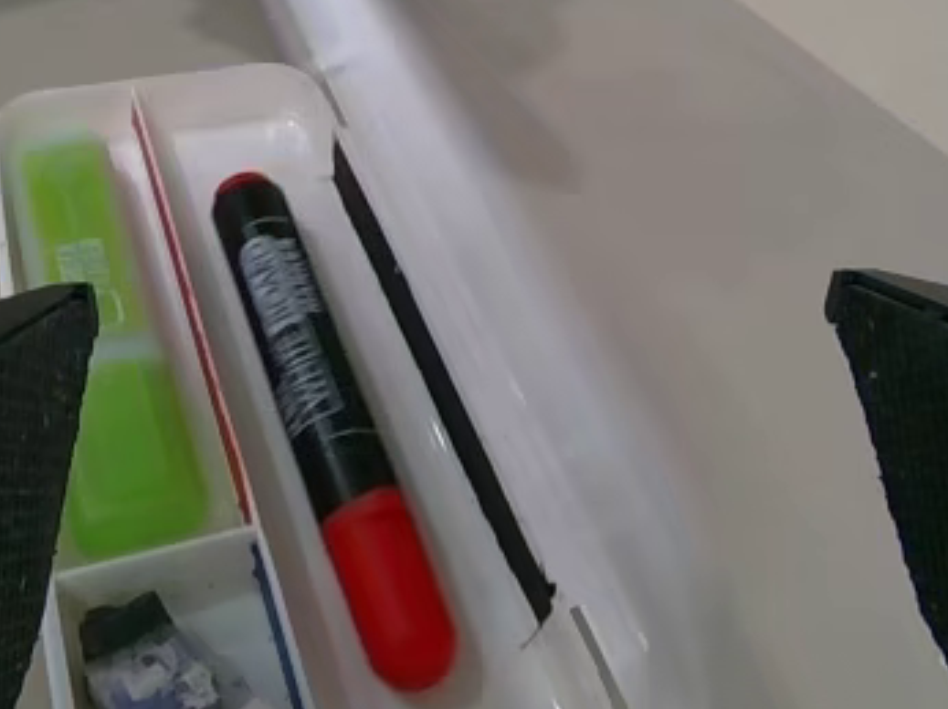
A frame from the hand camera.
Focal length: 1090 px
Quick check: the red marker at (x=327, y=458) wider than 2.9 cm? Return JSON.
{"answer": false}
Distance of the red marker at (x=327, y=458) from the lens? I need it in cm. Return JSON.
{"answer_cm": 22.2}
